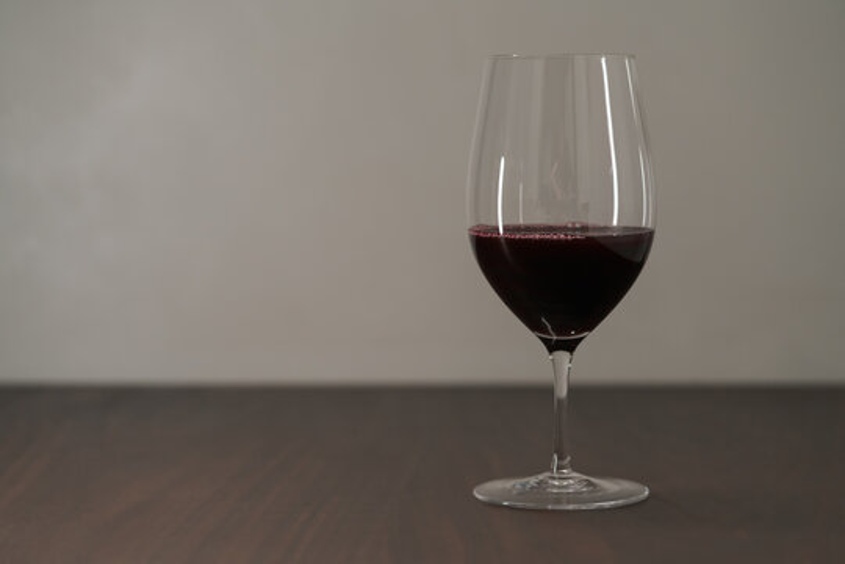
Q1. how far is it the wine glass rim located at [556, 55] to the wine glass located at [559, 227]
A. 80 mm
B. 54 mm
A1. A

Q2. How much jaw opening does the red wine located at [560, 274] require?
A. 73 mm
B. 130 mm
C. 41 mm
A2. A

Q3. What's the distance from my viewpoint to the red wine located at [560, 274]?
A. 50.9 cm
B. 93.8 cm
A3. B

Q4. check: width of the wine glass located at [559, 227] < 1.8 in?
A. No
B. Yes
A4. A

